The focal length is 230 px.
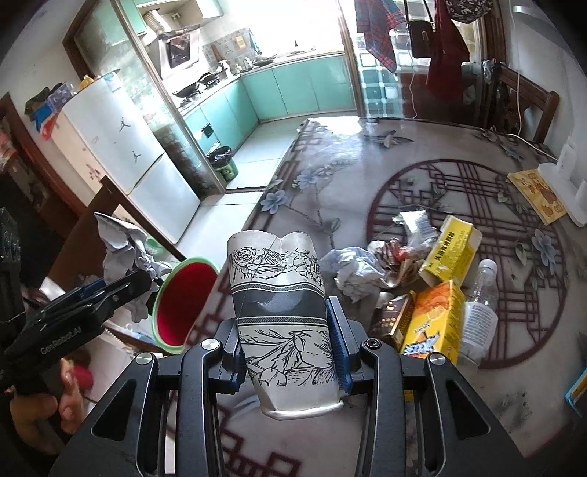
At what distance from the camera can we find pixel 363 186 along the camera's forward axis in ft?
1.379

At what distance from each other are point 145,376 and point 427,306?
26.1 centimetres

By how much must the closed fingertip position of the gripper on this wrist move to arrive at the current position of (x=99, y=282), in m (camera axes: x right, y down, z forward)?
(-0.179, 0.002, 0.022)

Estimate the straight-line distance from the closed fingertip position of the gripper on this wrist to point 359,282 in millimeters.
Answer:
153

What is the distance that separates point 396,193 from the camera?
1.261 feet

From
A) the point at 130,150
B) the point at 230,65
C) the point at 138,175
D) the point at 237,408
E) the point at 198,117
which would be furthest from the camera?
the point at 230,65

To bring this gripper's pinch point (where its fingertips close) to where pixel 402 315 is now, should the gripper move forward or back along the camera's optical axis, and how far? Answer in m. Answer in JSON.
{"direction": "forward", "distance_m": 0.088}

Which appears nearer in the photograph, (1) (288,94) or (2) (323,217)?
(2) (323,217)

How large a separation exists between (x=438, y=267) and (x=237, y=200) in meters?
1.742

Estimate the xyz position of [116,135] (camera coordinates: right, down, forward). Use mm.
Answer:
(-1170, -712, 1058)

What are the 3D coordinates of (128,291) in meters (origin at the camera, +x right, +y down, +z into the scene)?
(-0.120, 0.038, 0.134)

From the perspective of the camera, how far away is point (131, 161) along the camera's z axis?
122.4 cm

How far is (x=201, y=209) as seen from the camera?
190.9 cm

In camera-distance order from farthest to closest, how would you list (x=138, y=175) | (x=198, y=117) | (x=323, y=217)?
(x=198, y=117)
(x=138, y=175)
(x=323, y=217)

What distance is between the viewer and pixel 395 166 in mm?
430

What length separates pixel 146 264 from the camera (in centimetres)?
15.8

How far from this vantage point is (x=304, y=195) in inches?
17.79

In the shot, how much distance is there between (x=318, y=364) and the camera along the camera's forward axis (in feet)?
0.264

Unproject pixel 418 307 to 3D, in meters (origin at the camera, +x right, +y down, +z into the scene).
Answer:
(0.152, 0.079, 0.227)

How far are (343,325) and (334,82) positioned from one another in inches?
105.00

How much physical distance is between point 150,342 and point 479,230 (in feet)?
3.073

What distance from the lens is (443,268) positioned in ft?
0.741

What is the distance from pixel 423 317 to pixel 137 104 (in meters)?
2.129

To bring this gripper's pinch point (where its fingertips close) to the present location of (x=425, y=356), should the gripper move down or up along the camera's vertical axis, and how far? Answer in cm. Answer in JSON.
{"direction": "down", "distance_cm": 6.9}

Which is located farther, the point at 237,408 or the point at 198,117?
the point at 198,117

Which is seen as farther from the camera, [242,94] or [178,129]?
[242,94]

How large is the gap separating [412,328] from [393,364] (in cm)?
18.3
